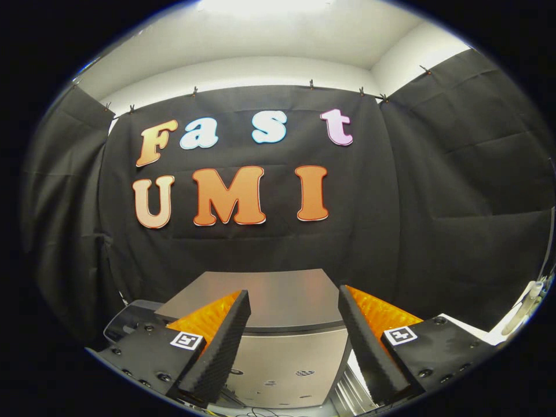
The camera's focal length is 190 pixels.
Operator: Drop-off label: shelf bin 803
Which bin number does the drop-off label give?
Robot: The label gives bin 803.
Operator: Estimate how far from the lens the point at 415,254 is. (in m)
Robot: Around 0.892 metres.
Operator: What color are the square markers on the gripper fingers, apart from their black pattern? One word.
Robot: White
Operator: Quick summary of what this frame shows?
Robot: A fisheye view past two gripper fingers toward a plain box-like surface, with colorful letters spelling "Fast UMI" on a black cloth backdrop.
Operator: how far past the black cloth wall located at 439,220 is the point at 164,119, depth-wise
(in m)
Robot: Around 0.197 metres.
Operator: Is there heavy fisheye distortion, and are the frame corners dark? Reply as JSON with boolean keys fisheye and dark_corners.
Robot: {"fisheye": true, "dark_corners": true}
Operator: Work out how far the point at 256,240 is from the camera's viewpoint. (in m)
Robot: Around 0.931 metres.
